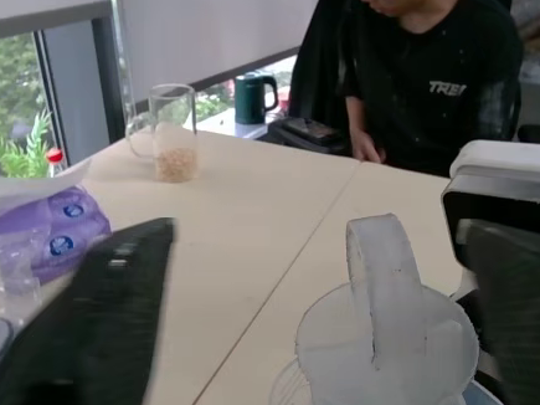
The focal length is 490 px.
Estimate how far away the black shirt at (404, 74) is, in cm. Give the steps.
Physical size ≈ 37.6 cm
Endpoints: (341, 72), (518, 80)
Size in pixels = √((518 - 341)² + (80 - 72)²) = 177 px
Depth = focal length · physical size / size in pixels = 490 · 37.6 / 177 = 104.1 cm
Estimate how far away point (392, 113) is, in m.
1.059
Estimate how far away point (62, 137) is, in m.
1.178
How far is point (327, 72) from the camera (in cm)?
121.6
